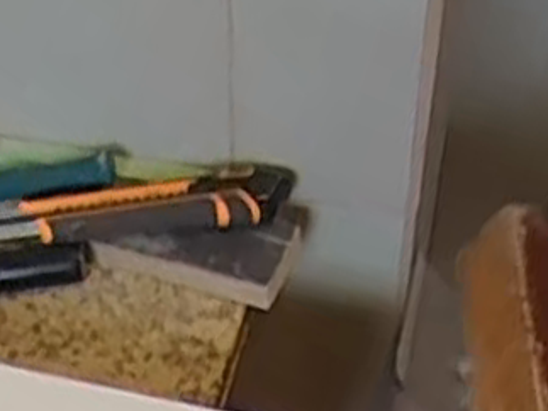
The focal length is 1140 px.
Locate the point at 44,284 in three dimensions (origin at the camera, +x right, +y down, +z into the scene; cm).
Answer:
(-14.0, 4.8, 70.2)

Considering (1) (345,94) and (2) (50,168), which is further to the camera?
(1) (345,94)

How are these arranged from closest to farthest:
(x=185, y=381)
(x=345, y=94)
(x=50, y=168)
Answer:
1. (x=185, y=381)
2. (x=50, y=168)
3. (x=345, y=94)

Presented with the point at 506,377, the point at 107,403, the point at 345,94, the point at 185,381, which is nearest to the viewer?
the point at 506,377

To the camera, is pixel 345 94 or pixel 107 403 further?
pixel 345 94

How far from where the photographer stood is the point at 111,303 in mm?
706

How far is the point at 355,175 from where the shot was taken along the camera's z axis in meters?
1.07

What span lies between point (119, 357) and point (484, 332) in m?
0.27

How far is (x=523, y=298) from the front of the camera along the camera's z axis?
443 mm

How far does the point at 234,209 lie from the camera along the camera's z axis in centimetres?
71.8

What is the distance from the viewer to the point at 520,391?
0.43 m

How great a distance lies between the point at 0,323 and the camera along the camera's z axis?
2.271 feet

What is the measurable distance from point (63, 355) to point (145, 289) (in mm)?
69

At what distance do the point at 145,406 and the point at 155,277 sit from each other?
134 mm

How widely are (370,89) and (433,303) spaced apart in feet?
0.62

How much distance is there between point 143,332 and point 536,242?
0.29 metres

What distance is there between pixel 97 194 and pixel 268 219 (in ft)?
0.36

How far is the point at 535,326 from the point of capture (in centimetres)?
43.5

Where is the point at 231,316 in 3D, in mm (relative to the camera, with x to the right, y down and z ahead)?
(-25, 66, 688)

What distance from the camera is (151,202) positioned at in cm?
72.0

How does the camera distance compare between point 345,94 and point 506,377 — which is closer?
point 506,377

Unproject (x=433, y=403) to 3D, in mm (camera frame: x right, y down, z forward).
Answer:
(120, 149, 871)

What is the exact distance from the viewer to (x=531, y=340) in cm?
43.3
